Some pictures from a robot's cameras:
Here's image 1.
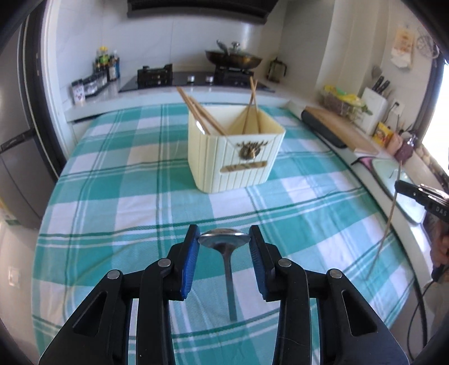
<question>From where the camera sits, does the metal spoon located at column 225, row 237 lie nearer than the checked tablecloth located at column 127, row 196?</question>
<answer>Yep</answer>
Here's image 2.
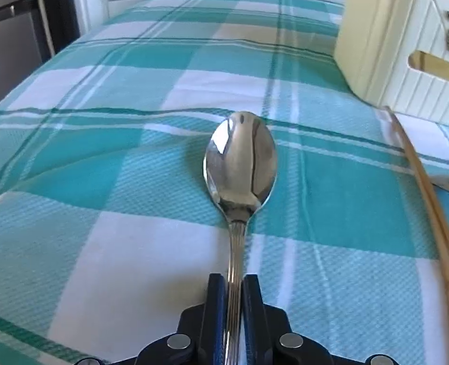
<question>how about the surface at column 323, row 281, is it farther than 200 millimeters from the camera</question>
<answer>Nope</answer>
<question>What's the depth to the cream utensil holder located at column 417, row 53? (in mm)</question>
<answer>192 millimeters</answer>
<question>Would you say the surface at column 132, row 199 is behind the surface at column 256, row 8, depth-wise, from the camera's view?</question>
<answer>Nope</answer>
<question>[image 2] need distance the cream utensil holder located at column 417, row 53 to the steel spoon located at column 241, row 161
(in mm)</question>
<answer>185 millimeters</answer>
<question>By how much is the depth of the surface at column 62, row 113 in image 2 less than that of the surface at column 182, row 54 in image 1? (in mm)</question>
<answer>661 millimeters</answer>
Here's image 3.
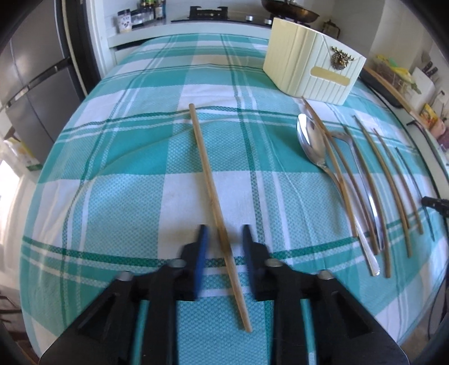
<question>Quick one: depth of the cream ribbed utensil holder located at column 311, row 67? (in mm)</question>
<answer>193 millimeters</answer>
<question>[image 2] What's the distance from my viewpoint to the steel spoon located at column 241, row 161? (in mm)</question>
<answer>160 millimeters</answer>
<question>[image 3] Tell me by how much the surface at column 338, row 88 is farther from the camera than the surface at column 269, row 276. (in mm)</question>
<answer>151 millimeters</answer>
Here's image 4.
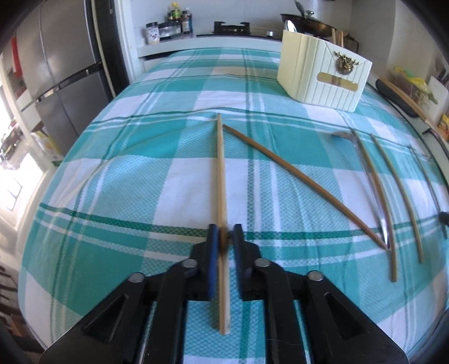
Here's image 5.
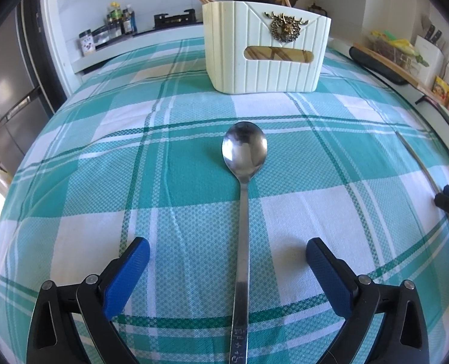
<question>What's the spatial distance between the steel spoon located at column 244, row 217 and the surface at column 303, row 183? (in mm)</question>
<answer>56 millimeters</answer>
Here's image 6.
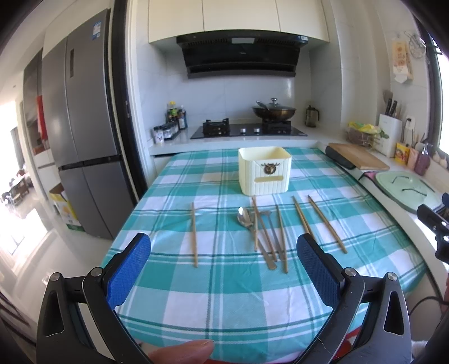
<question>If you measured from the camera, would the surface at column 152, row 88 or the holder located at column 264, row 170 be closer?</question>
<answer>The holder located at column 264, row 170</answer>
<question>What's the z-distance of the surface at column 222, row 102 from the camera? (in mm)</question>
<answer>1350 millimeters</answer>
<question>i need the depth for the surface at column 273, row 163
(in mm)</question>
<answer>501 millimeters</answer>
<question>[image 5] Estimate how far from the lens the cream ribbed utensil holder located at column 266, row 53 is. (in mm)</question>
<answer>178 millimeters</answer>
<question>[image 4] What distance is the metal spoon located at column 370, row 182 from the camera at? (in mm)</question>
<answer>155 millimeters</answer>
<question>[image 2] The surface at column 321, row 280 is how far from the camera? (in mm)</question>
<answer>125 millimeters</answer>
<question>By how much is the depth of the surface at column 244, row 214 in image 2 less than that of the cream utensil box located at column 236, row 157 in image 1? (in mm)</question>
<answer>136 millimeters</answer>
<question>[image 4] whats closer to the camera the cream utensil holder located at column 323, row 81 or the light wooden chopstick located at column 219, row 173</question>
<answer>The light wooden chopstick</answer>
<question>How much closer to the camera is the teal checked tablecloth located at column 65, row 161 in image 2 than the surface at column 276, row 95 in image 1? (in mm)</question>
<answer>552 millimeters</answer>
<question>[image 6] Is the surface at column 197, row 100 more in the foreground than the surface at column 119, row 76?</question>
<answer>Nope</answer>
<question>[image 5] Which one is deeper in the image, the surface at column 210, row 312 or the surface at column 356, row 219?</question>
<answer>The surface at column 356, row 219</answer>
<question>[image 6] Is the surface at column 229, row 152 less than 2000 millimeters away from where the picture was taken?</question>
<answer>Yep</answer>
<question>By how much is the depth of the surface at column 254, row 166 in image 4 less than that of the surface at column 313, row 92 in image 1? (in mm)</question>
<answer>628 millimeters</answer>
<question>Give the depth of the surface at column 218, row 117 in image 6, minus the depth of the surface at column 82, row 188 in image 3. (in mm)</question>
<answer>1278 millimeters</answer>
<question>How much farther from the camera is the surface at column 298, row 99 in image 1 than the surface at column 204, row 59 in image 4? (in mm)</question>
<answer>339 millimeters</answer>
